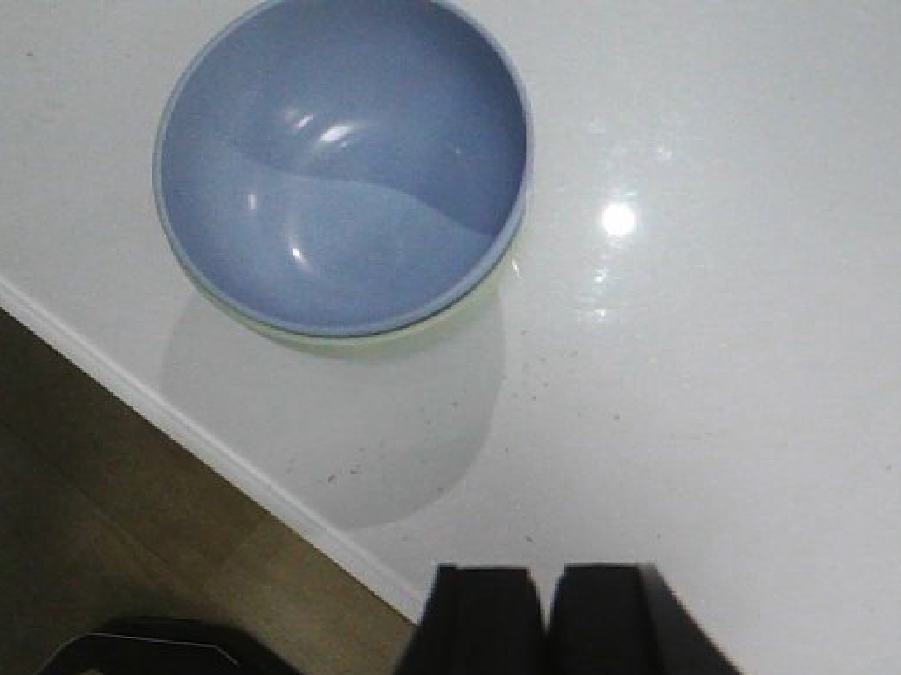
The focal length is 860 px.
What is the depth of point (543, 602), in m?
0.32
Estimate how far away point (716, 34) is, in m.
0.42
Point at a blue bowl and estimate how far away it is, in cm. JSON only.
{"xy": [344, 143], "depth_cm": 35.6}
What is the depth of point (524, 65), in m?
0.41
